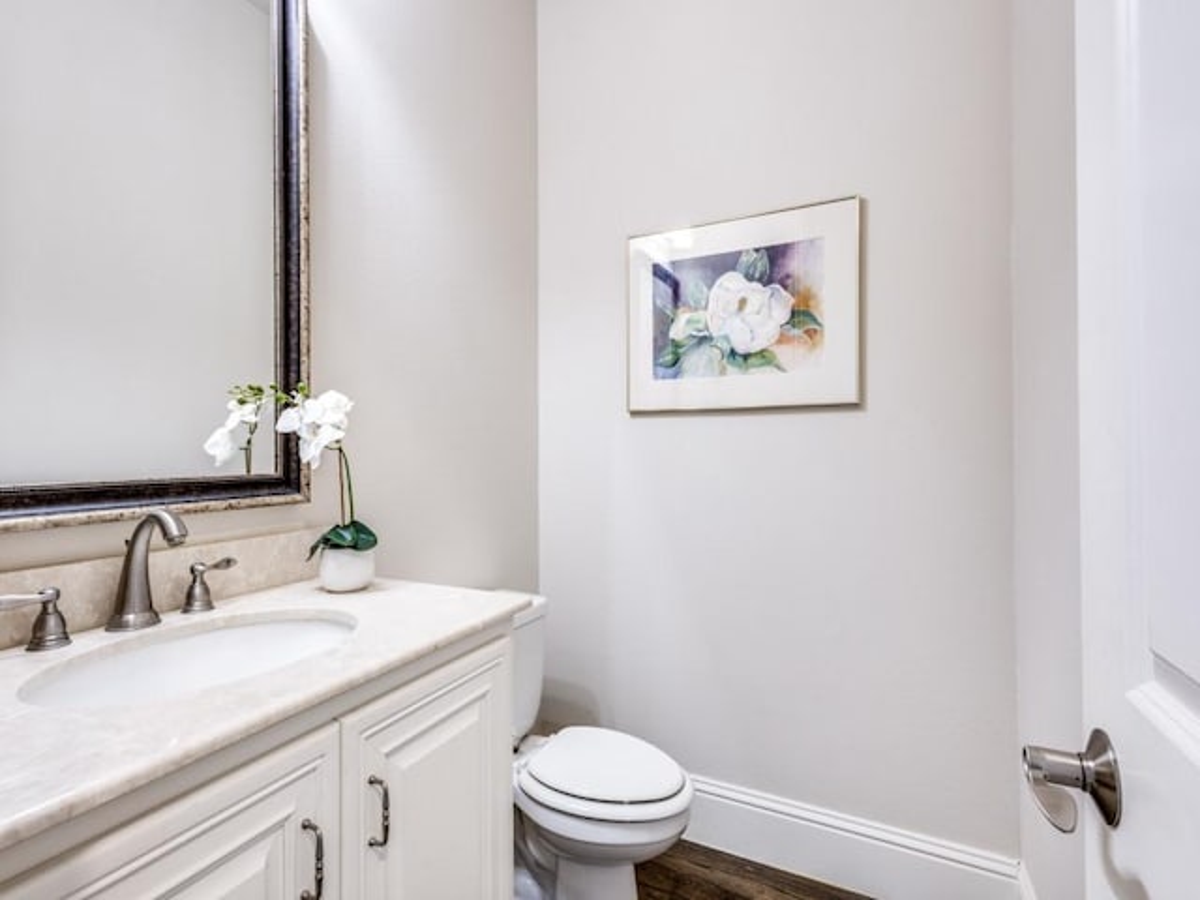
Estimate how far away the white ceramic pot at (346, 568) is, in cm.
116.7
